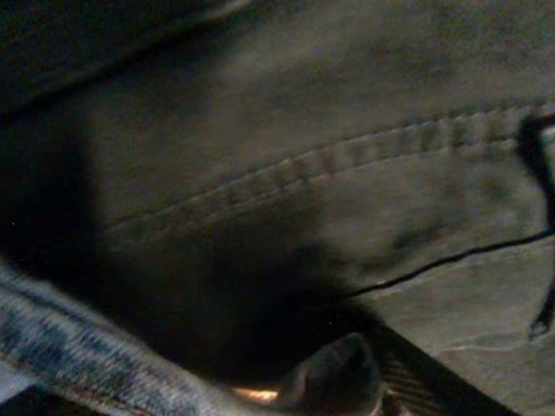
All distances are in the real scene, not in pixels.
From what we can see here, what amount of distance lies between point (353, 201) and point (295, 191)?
0.012 meters

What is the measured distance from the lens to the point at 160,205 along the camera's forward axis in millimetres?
69

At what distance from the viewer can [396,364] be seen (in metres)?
0.086

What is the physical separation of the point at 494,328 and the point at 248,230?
5.9 cm

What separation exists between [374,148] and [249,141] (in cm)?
2.2

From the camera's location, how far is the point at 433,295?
8.0 cm

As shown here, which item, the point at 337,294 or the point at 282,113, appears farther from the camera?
the point at 337,294

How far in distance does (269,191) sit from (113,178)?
28 millimetres

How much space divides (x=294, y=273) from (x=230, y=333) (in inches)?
0.89

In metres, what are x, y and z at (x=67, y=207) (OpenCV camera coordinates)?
(-0.040, 0.000, 0.069)

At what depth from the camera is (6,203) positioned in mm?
69

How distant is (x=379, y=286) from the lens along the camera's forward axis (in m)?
0.084

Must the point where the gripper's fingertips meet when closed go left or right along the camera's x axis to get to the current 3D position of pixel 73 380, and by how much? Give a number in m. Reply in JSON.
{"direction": "left", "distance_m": 0.033}

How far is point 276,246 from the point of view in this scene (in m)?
0.081

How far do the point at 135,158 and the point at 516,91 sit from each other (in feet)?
0.213

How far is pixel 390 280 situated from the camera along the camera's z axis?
0.270 ft

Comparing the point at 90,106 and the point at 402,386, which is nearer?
the point at 90,106

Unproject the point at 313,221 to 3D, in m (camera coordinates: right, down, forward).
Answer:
(0.007, 0.003, 0.077)

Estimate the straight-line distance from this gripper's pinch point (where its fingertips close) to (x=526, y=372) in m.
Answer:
0.078

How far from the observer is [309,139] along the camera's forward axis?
0.211 ft

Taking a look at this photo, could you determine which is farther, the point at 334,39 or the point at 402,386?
the point at 402,386

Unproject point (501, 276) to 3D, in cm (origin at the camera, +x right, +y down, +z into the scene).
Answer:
(4.6, 1.4, 8.0)

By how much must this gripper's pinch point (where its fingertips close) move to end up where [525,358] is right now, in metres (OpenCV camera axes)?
(0.075, 0.007, 0.012)

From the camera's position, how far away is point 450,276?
0.078 m
